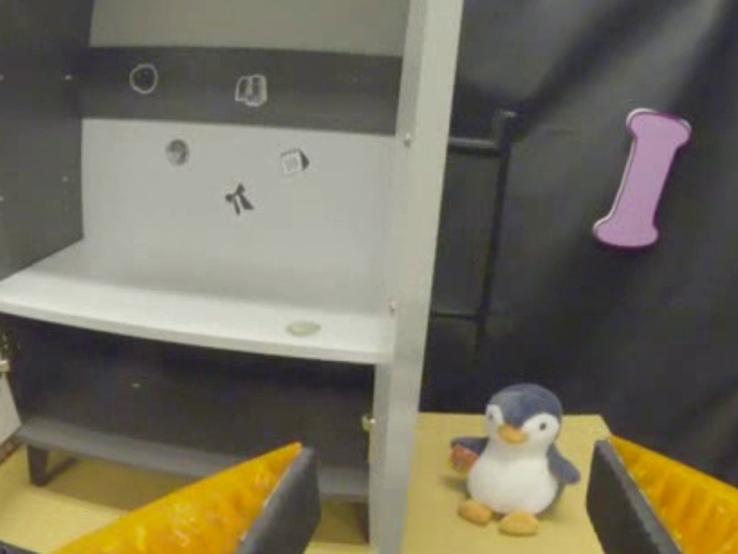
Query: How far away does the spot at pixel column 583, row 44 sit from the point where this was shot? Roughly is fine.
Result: 96 cm.
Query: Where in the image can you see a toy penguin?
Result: column 518, row 459
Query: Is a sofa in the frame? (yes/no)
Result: No.
